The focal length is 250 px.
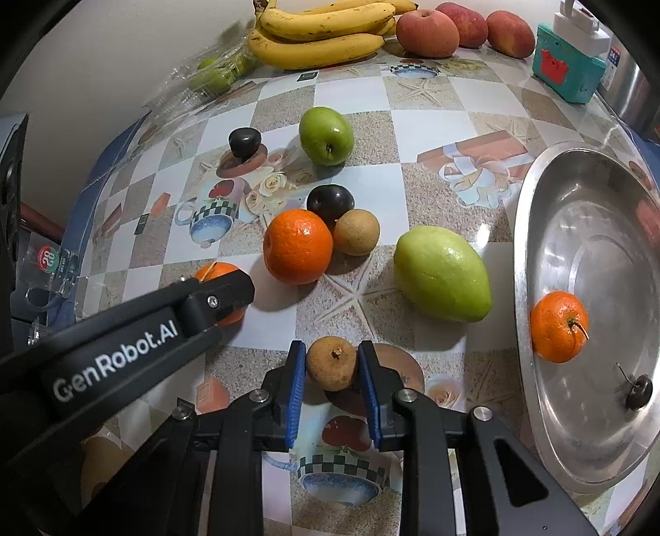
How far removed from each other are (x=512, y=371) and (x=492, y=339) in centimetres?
2.3

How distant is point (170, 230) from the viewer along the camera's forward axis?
0.197 meters

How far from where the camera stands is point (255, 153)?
193 mm

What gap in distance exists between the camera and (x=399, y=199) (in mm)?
148

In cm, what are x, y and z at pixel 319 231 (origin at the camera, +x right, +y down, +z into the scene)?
(-0.5, -2.6, 12.2)

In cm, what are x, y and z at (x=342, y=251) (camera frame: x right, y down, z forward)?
(0.7, -1.7, 13.6)

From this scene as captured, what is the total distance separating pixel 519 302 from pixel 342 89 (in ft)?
0.752

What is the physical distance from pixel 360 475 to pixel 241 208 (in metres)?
0.195

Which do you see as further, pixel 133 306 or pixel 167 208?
pixel 167 208

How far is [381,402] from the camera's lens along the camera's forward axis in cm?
7.7

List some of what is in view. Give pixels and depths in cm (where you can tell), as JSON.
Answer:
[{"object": "steel bowl", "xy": [532, 231], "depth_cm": 10.1}, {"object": "teal box", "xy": [565, 70]}, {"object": "green guava", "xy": [441, 278], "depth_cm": 9.8}, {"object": "small brown round fruit", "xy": [331, 363], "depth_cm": 11.0}, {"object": "green apple", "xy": [326, 136], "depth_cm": 13.9}, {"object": "dark plum", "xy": [330, 203], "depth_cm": 13.3}]

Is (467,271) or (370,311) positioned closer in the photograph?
(467,271)

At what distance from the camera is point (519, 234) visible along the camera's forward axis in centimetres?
9.3

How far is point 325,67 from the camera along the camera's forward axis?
0.210 metres

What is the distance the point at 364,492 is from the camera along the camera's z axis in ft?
0.346

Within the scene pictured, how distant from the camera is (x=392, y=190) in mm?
150

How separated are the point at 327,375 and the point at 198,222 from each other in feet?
0.534

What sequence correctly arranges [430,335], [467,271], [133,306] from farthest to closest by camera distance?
[430,335], [467,271], [133,306]
